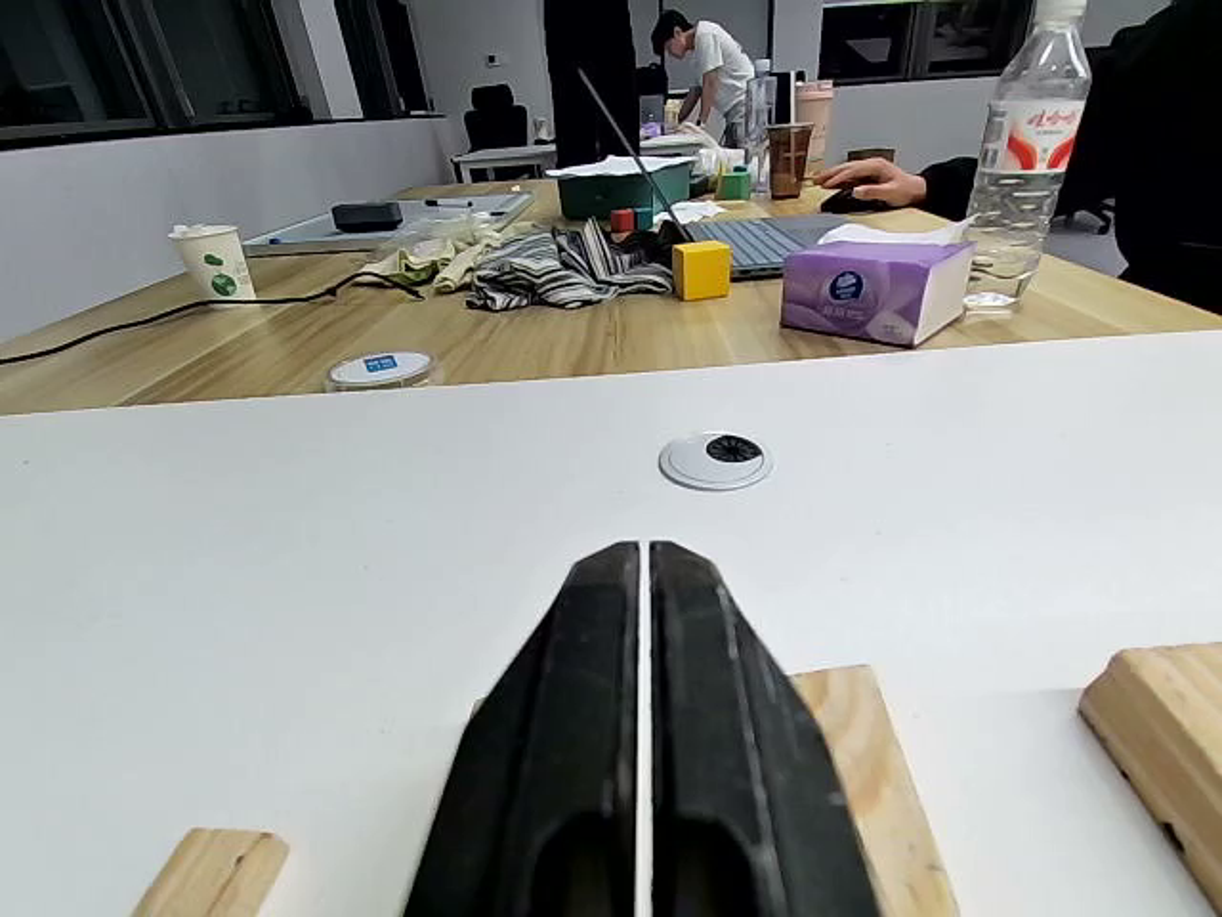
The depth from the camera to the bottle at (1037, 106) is 16.5 inches.
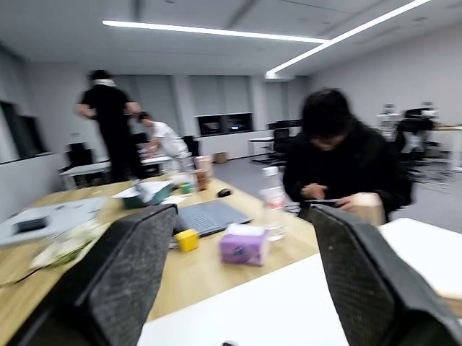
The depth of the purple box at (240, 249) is 21.4 inches.
